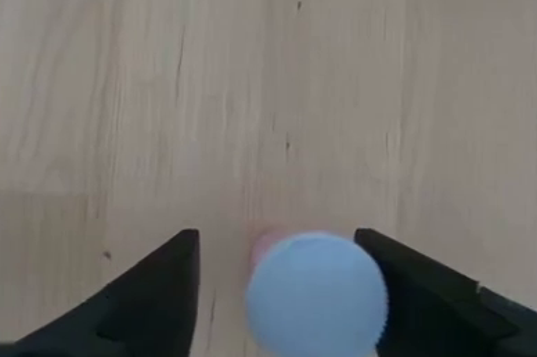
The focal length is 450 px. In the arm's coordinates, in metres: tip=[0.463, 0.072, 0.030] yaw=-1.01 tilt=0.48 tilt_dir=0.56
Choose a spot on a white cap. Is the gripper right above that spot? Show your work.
White cap: at (316, 301)
Going straight down, the gripper lands at: (284, 253)
Offset right in the picture: about 0.004 m
Offset up in the picture: about -0.007 m
Picture right, in the arm's axes = (cos(yaw), sin(yaw)) = (cos(-1.01), sin(-1.01)) = (0.532, -0.847)
Picture up, in the arm's axes = (-sin(yaw), cos(yaw)) = (0.847, 0.532)
Move = offset right * picture right + offset up * picture up = 0.004 * (0.532, -0.847) + (-0.007) * (0.847, 0.532) = (-0.004, -0.007) m
Goal = tip + move = (0.463, 0.072) + (-0.004, -0.007) = (0.459, 0.065) m
Distance to move = sqrt((-0.004)^2 + (-0.007)^2) = 0.008 m
Lined up (within 0.02 m)? 0.008 < 0.02, so yes
